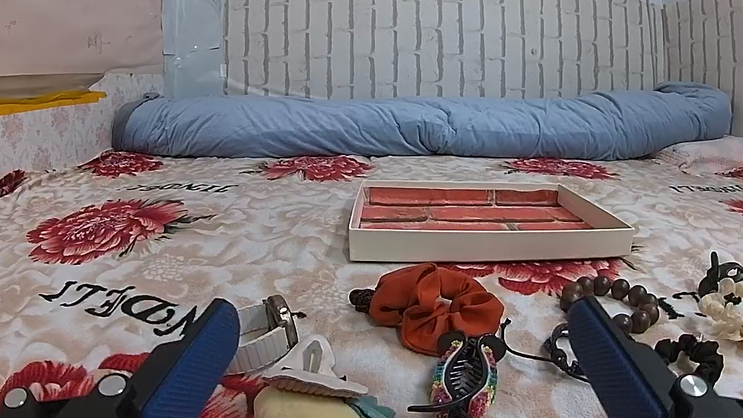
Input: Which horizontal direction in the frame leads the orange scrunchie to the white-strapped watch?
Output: left
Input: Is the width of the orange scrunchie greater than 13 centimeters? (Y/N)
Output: N
